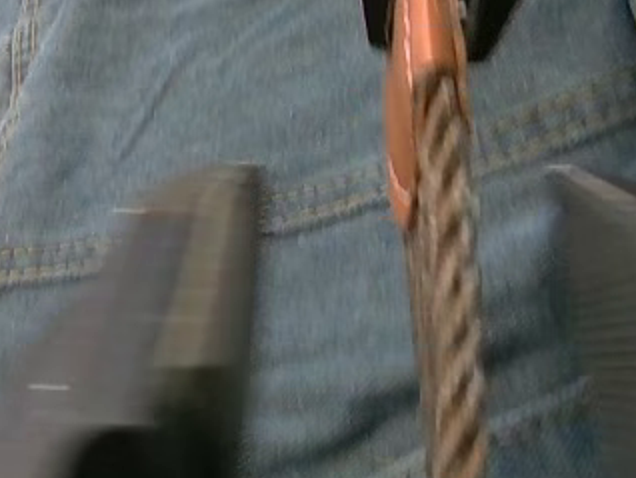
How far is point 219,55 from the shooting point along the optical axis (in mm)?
232

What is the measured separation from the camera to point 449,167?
2.99 inches

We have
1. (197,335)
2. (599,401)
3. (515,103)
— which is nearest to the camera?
(197,335)

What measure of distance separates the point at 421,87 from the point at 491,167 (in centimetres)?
9.3

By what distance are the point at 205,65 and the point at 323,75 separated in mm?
42

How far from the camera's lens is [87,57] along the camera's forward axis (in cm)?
25.0

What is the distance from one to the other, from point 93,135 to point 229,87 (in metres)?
0.047

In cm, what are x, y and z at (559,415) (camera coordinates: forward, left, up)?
(14.1, -4.3, -3.1)

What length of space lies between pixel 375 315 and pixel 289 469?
0.036 m

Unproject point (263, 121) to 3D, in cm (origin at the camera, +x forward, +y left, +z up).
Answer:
(21.4, 1.5, 3.3)

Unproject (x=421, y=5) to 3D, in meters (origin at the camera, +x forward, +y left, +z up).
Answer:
(0.082, -0.011, 0.025)

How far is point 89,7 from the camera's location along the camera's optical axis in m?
0.256

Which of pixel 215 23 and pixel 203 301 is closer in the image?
pixel 203 301

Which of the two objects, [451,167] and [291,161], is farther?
[291,161]

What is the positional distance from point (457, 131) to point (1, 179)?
195 millimetres

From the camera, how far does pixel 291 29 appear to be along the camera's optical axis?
0.223 meters

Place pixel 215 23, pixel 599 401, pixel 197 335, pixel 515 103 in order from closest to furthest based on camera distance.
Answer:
pixel 197 335, pixel 599 401, pixel 515 103, pixel 215 23

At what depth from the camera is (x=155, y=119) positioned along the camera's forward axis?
23.4 cm

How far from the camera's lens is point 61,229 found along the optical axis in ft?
0.739

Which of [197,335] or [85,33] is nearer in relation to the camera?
[197,335]

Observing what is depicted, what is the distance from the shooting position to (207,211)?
0.254 feet

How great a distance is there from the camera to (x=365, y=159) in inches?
7.56

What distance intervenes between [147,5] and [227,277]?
0.678ft
